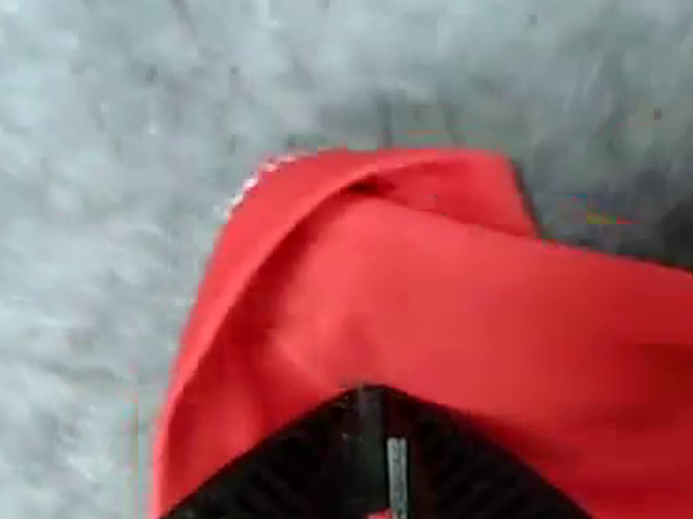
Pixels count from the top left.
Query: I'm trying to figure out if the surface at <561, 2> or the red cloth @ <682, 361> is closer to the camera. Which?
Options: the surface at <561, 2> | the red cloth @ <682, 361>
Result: the surface at <561, 2>
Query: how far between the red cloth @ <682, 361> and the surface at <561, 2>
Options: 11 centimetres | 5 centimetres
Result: 5 centimetres
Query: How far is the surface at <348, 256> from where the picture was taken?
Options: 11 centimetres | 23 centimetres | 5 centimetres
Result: 11 centimetres
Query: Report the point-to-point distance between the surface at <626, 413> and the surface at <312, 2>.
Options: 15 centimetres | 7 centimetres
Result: 7 centimetres
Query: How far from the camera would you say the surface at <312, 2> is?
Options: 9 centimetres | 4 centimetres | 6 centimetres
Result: 9 centimetres
